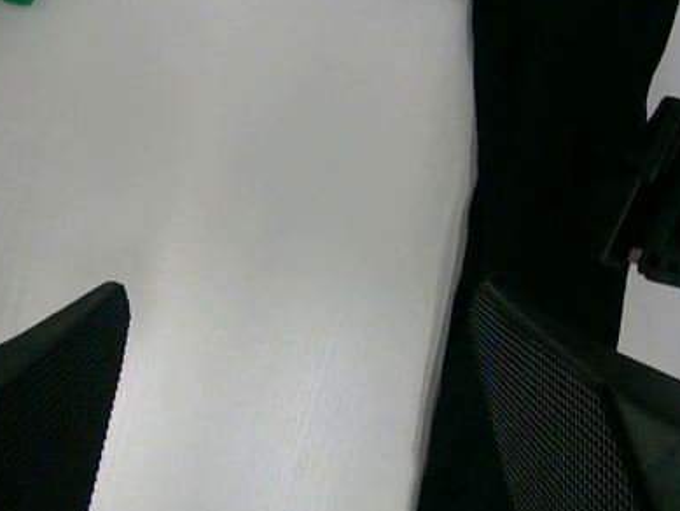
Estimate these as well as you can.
<question>How far is point (191, 291) from where the picture was taken?
[A] 23.5 centimeters
[B] 38.2 centimeters</question>
<answer>[B]</answer>
<question>Please identify which of point (673, 275) and point (511, 391) is nearest the camera.
[A] point (673, 275)
[B] point (511, 391)</question>
<answer>[B]</answer>
<question>What depth would a depth sensor at the camera report for point (418, 252)?
[A] 44.2 centimeters
[B] 22.1 centimeters</question>
<answer>[A]</answer>
<question>What distance separates point (326, 209) from the camera?
[A] 11.6 centimeters
[B] 41.5 centimeters
[C] 27.1 centimeters
[D] 17.7 centimeters</question>
<answer>[B]</answer>
